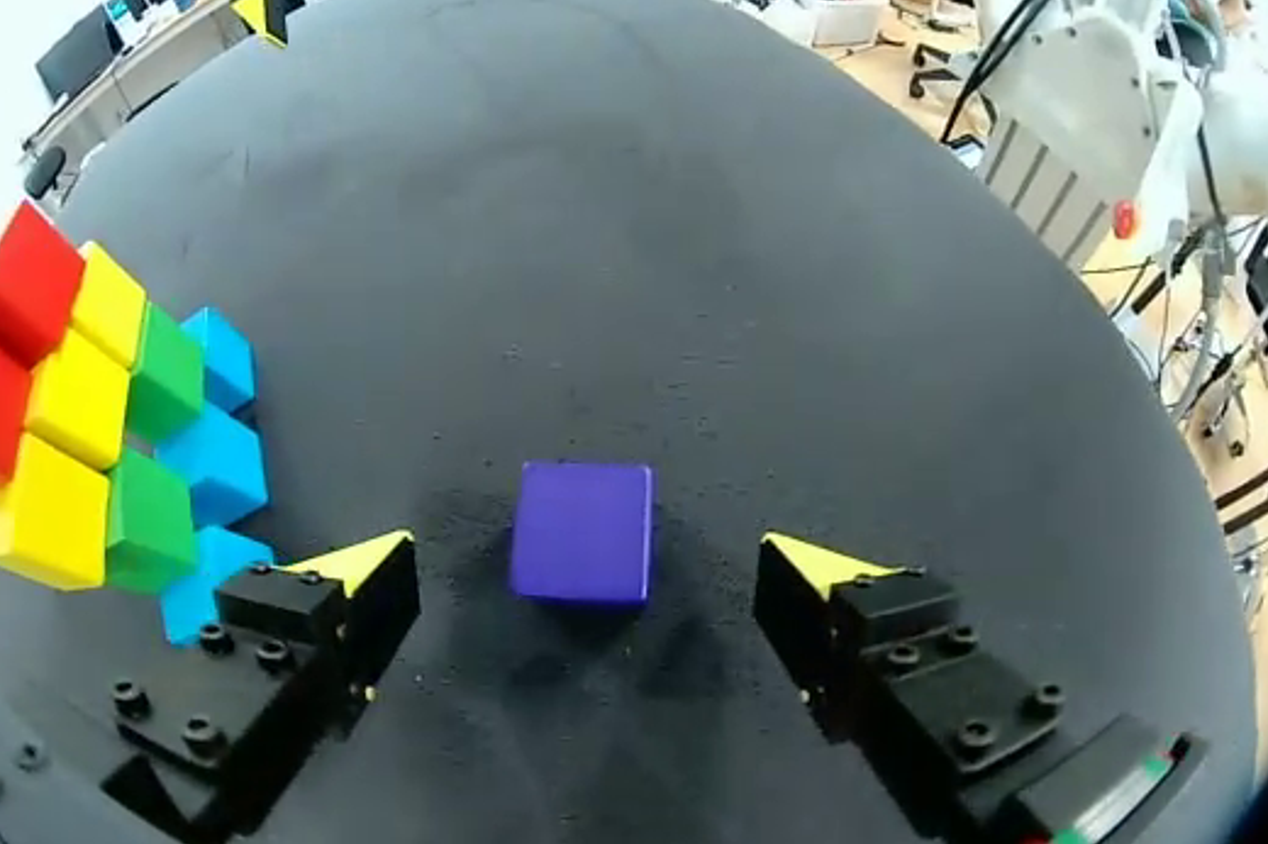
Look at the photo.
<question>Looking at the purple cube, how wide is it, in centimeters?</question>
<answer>3.0 centimetres</answer>
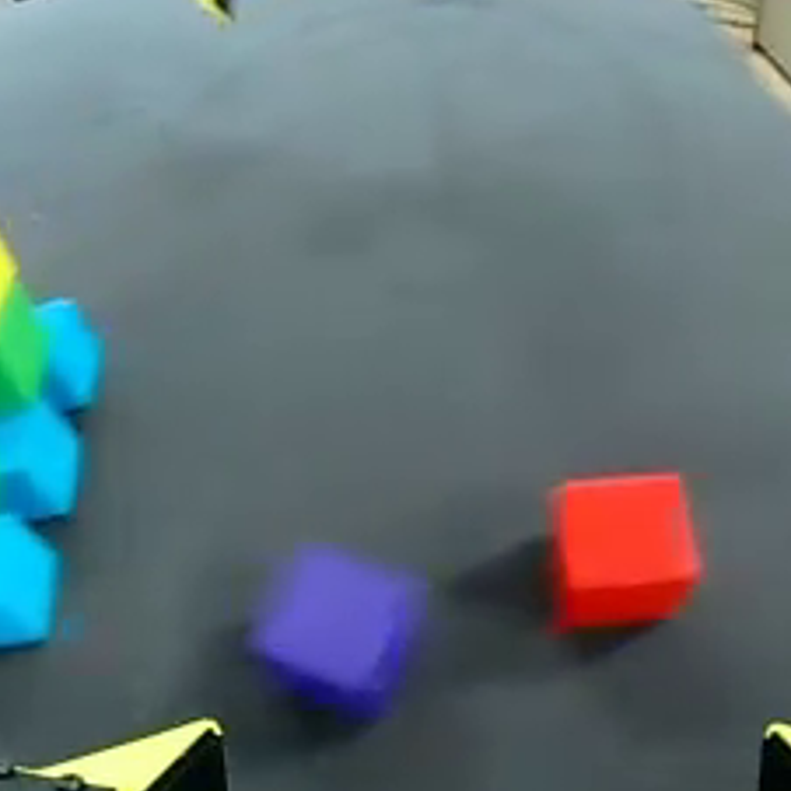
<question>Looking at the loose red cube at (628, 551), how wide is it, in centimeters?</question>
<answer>3.6 centimetres</answer>
